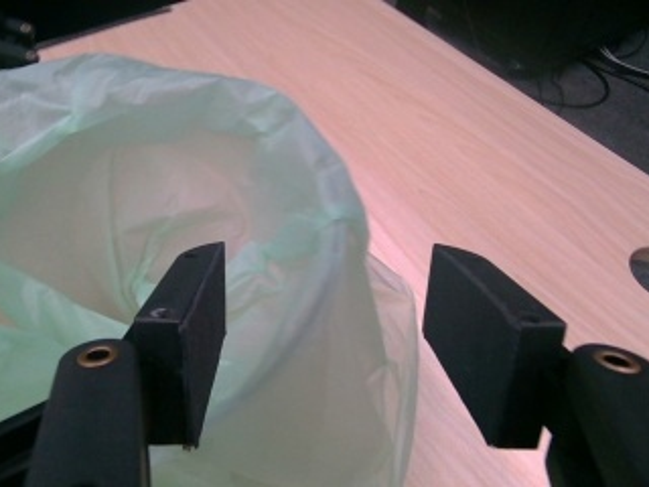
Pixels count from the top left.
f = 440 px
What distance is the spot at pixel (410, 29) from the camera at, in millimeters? Roughly 526 millimeters
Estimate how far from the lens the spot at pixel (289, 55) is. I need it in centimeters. Roughly 47.9 centimeters
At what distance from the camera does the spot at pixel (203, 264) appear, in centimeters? Roughly 8.8 centimeters
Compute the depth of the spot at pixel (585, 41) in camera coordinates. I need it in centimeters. Roughly 164.6 centimeters
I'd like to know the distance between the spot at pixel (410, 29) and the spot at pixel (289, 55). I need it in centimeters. Roughly 15.4 centimeters
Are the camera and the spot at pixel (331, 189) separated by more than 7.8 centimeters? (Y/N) Y
